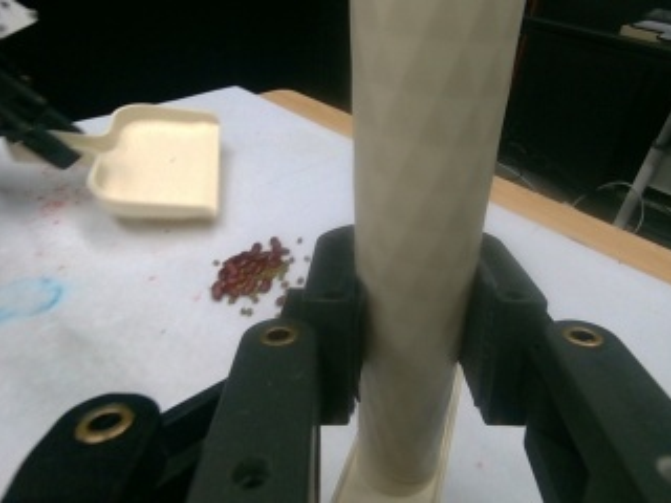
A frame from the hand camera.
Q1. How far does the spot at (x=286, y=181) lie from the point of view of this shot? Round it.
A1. 19 inches

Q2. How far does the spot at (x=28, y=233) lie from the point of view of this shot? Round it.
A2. 16 inches

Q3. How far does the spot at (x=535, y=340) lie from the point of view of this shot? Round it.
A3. 3 inches

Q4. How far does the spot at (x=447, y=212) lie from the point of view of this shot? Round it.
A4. 3 inches

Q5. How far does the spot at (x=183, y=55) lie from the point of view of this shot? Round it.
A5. 43 inches

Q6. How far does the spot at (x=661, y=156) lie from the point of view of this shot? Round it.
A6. 55 inches

